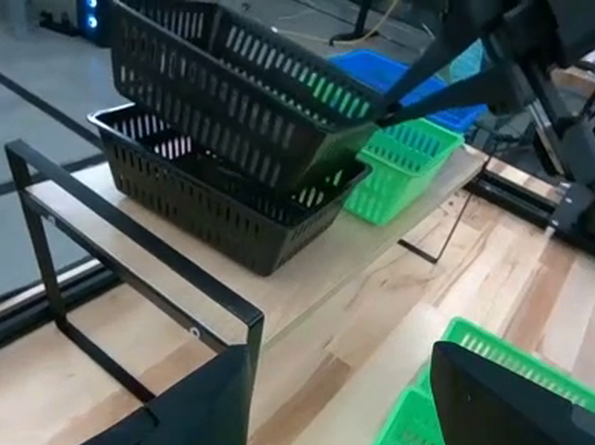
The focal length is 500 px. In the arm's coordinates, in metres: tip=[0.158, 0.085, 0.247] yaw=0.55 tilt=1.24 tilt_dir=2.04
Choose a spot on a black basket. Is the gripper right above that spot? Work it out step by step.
Black basket: pixel (202, 194)
Going straight down, the gripper lands: below the picture
Gap right in the picture ≈ -0.049 m
Gap up in the picture ≈ 0.184 m
Picture right, in the arm's axes = (cos(yaw), sin(yaw)) = (cos(0.55), sin(0.55)) = (0.853, 0.523)
Picture up, in the arm's axes = (-sin(yaw), cos(yaw)) = (-0.523, 0.853)
Move = gap right × picture right + gap up × picture up = -0.049 × (0.853, 0.523) + 0.184 × (-0.523, 0.853) = (-0.138, 0.131) m
Goal = tip + move = (0.158, 0.085) + (-0.138, 0.131) = (0.020, 0.216) m
Length of the move = √((-0.138)² + 0.131²) = 0.190 m
Lined up (within 0.02 m)? 0.190 ≥ 0.02, so no
